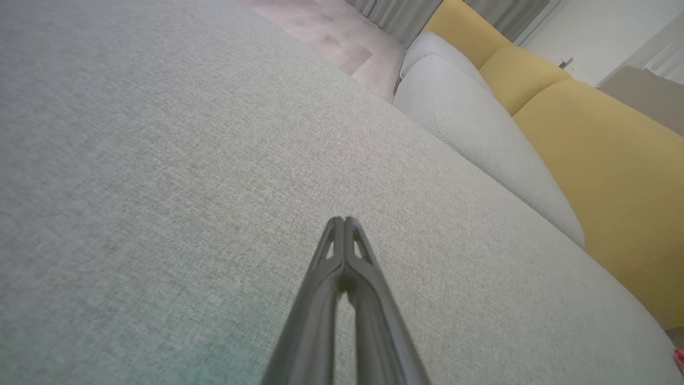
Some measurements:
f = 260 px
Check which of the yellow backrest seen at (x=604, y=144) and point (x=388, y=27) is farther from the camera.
Point (x=388, y=27)
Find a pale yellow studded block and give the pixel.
Can't see any pale yellow studded block
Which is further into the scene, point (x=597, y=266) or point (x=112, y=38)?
Point (x=597, y=266)
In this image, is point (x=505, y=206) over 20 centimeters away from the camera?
Yes
